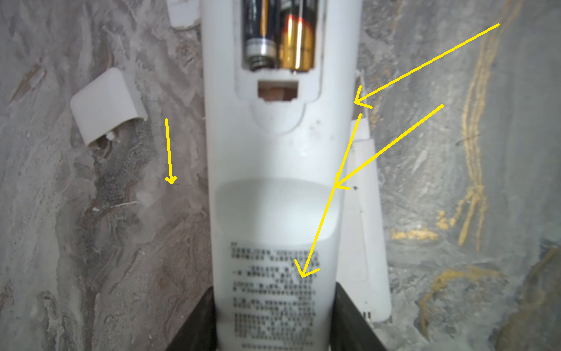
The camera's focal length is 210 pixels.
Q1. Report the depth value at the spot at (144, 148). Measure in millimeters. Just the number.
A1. 148

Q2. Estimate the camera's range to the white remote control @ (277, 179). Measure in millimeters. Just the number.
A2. 67

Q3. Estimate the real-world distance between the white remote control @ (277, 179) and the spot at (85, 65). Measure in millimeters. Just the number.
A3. 185

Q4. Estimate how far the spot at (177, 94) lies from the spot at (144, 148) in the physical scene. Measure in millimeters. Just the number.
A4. 46

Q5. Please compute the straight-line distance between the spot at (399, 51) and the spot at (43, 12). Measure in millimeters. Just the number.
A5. 253

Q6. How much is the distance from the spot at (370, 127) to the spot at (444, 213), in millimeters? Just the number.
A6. 58

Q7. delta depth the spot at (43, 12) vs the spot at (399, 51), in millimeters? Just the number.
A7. 42

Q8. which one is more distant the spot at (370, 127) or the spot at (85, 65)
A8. spot at (85, 65)

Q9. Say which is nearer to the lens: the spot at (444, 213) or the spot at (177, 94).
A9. spot at (444, 213)

